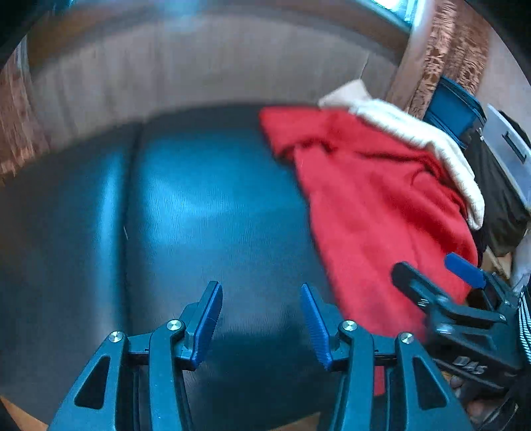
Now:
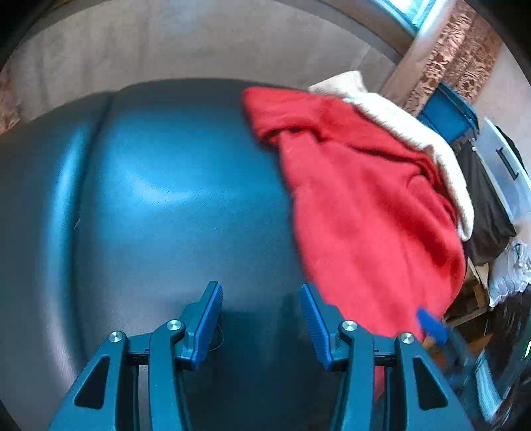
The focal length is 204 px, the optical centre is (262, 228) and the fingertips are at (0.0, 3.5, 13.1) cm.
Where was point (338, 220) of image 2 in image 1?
[348, 221]
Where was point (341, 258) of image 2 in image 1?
[353, 256]
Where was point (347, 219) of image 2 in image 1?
[357, 220]
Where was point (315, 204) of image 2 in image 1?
[327, 208]
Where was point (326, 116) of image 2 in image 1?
[333, 128]
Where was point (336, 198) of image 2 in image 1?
[346, 201]
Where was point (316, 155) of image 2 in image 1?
[327, 164]
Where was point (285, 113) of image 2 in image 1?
[297, 129]
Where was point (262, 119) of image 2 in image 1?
[278, 136]
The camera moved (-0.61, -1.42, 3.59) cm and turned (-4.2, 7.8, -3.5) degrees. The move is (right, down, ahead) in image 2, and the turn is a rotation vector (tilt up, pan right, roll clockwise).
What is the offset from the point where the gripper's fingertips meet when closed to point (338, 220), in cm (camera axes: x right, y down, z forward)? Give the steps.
In image 1: (348, 221)
Lens distortion: too large to triangulate
Depth by eye ≈ 17.3 cm
Right of the camera ≈ 6.8 cm
Down from the camera ≈ -0.7 cm
From the fingertips = (right, down, depth) - fingertips = (6.8, -0.7, 17.3) - (0.0, 3.5, 13.1) = (6.8, -4.2, 4.2) cm
Between the fingers? no
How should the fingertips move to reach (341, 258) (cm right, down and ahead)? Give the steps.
In image 1: (353, 256)
Lens distortion: too large to triangulate
Depth by eye ≈ 15.6 cm
Right of the camera ≈ 6.4 cm
Down from the camera ≈ 2.5 cm
From the fingertips = (right, down, depth) - fingertips = (6.4, 2.5, 15.6) - (0.0, 3.5, 13.1) = (6.4, -1.0, 2.5) cm
Between the fingers? no
